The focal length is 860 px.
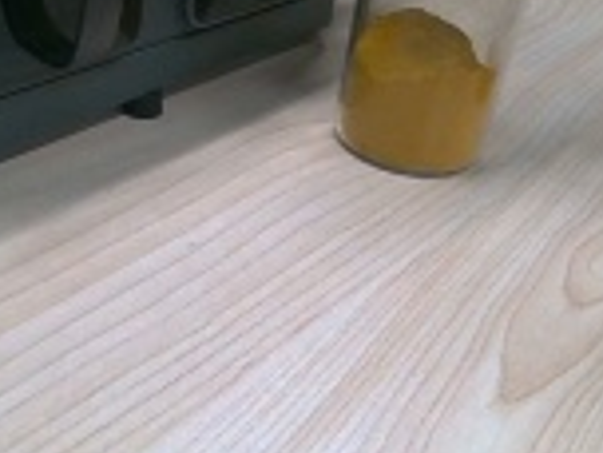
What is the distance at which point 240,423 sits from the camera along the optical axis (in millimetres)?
222

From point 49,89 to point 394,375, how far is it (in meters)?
0.158

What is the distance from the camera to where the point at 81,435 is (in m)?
0.208

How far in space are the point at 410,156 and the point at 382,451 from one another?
14.3 cm

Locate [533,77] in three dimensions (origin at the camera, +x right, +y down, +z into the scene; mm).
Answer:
(113, -74, 445)

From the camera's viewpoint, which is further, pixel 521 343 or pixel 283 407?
pixel 521 343

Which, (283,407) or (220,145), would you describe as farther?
(220,145)

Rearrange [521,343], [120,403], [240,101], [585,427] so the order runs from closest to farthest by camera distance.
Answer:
1. [120,403]
2. [585,427]
3. [521,343]
4. [240,101]

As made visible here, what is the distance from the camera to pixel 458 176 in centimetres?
34.8

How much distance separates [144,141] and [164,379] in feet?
0.429

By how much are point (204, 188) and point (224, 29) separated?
9.3 cm

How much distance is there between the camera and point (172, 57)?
1.156ft

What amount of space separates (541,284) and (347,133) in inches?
3.84

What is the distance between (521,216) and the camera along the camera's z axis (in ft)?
1.086

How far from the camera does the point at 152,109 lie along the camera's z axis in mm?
347

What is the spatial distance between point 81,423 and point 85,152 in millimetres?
135

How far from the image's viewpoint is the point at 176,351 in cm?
23.9

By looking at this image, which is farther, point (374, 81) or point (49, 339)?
point (374, 81)

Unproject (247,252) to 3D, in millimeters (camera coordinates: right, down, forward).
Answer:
(-18, 8, 284)

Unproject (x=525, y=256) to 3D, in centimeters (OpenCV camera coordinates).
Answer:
(7.6, 1.0, 31.0)

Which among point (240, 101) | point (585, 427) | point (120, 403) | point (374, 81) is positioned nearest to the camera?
point (120, 403)

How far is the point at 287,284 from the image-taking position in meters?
0.274

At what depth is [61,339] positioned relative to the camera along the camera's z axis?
0.234 m
